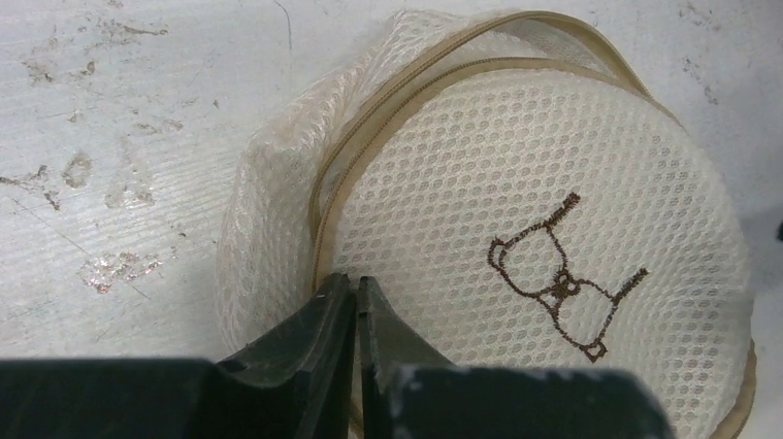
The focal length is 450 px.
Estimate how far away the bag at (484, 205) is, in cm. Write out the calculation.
Physical span: about 18.0 cm
Edges: (251, 144), (747, 275)
Apparent span = sqrt((747 - 251)^2 + (275 - 144)^2) = 513 px
Depth = focal length * physical span / apparent span = 450 * 18.0 / 513 = 15.8 cm
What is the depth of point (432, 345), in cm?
15.0
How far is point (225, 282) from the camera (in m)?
0.145
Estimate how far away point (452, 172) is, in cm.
14.8
